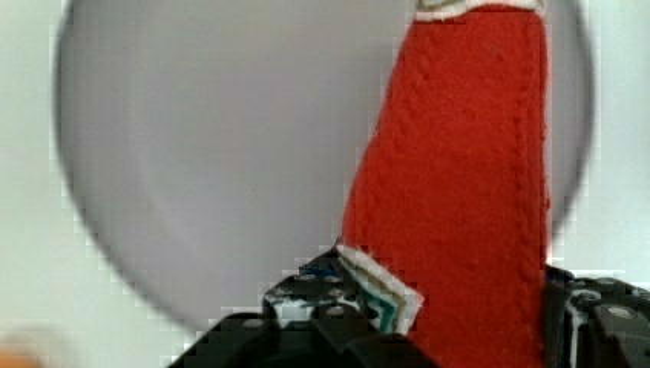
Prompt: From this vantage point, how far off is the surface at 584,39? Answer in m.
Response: 0.230 meters

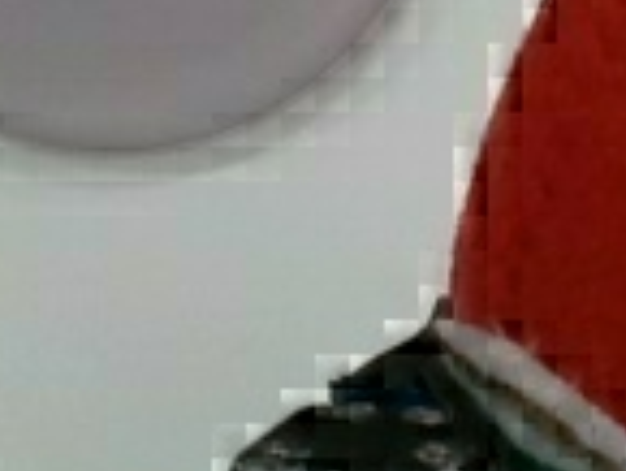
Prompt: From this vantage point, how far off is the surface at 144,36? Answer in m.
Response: 0.489 meters

